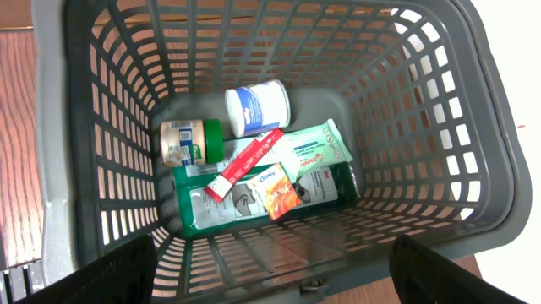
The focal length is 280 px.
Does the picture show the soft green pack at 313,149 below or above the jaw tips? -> above
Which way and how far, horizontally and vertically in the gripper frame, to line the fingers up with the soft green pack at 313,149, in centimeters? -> right by 6.9 centimeters; down by 12.9 centimeters
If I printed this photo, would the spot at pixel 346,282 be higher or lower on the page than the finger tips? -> lower
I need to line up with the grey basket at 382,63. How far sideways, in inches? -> right by 6.8 inches
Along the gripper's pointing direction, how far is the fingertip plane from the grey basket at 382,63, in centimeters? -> 37.6 centimeters
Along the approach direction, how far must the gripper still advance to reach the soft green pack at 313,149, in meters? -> 0.352 meters
